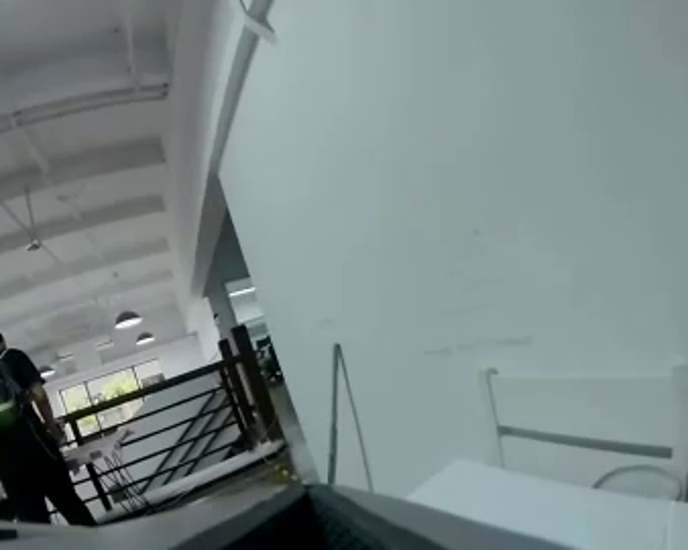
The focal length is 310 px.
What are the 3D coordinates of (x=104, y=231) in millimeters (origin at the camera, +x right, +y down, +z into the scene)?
(-3335, -738, 3660)

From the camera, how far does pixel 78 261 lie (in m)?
3.876

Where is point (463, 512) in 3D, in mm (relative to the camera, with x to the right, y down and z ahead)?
(191, 349, 371)

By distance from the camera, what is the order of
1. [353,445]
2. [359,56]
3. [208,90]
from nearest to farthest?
[359,56] → [353,445] → [208,90]

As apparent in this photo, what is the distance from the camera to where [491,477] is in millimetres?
429

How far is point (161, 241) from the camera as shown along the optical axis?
181.63 inches

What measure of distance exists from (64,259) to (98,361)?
1.866m

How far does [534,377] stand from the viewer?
44.4 cm

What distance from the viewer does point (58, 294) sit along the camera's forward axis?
395.4 centimetres

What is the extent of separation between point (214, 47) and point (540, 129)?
1.475 metres

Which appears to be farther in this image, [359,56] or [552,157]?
[359,56]

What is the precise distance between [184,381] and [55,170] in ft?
8.500

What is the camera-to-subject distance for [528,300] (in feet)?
1.531

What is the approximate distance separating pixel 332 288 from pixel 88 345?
18.115ft

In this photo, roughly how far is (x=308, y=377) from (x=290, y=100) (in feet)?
3.521

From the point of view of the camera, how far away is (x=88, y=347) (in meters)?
4.187

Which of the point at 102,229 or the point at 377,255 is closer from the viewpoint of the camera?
the point at 377,255

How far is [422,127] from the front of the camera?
1.879 feet

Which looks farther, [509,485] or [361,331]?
[361,331]

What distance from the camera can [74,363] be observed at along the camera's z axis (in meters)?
4.074

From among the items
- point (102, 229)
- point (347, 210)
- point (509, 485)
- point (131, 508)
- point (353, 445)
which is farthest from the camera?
point (102, 229)

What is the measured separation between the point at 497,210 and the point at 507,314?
174mm

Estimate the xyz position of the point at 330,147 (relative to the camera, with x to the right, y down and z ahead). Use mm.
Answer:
(-32, -345, 822)
